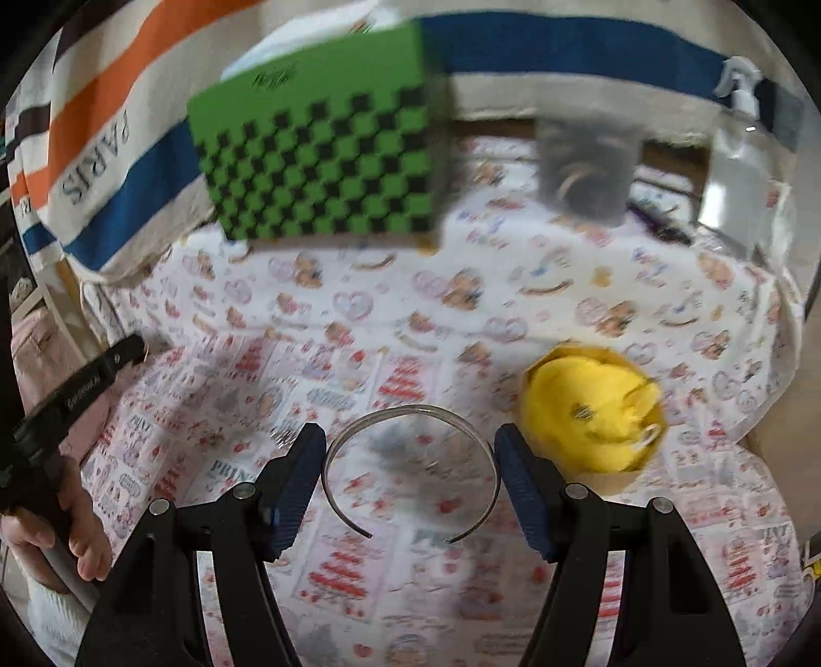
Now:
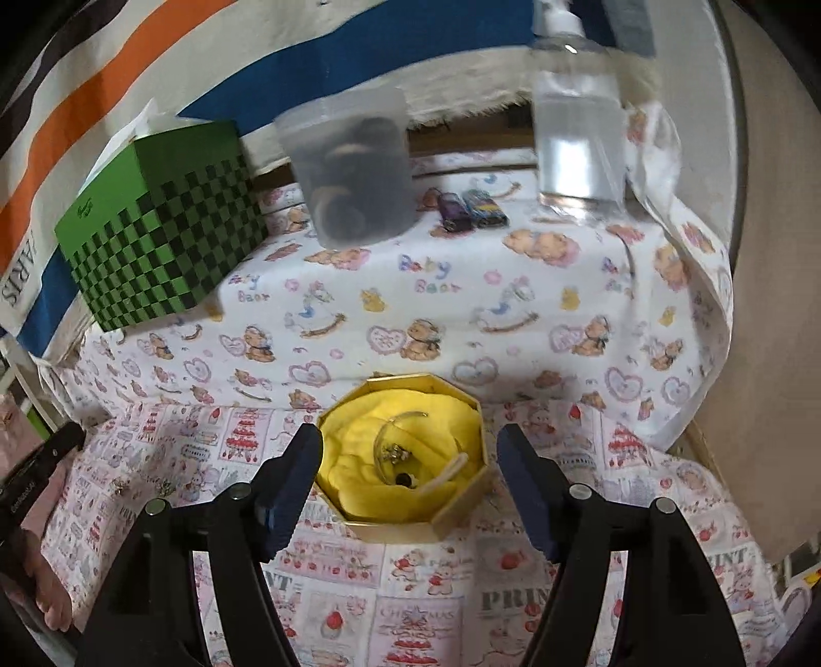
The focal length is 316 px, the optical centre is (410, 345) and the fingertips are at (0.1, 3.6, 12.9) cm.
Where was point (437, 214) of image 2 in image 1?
[633, 214]
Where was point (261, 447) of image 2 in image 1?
[430, 400]
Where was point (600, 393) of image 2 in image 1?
[705, 390]
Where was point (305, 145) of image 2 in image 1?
[576, 121]
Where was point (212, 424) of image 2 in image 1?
[353, 368]
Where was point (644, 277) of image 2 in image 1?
[762, 310]
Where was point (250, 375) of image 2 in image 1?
[429, 321]
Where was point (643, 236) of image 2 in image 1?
[766, 280]
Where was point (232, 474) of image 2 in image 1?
[393, 426]
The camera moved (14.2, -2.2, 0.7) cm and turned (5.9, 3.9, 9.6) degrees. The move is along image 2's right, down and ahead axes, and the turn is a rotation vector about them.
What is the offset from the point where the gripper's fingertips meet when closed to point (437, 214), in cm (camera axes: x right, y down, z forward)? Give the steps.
Same point in image 1: (633, 214)
Lens distortion: too large to triangulate
Depth by eye ≈ 23.4 cm
Right of the camera ≈ 2.1 cm
Down from the camera ≈ -10.4 cm
Offset = (right, down, depth) - fingertips = (2.1, -10.4, 23.4) - (0.1, 3.6, 12.9) = (2.0, -14.0, 10.5) cm
Would closing now pinch that exact spot? no
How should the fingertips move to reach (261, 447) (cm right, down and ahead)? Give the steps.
Same point in image 1: (430, 400)
Lens distortion: too large to triangulate
Depth by eye ≈ 25.3 cm
Right of the camera ≈ -13.5 cm
Down from the camera ≈ 9.3 cm
Offset = (right, down, depth) - fingertips = (-13.5, 9.3, 25.3) - (0.1, 3.6, 12.9) = (-13.6, 5.7, 12.4) cm
Would closing now pinch that exact spot? no
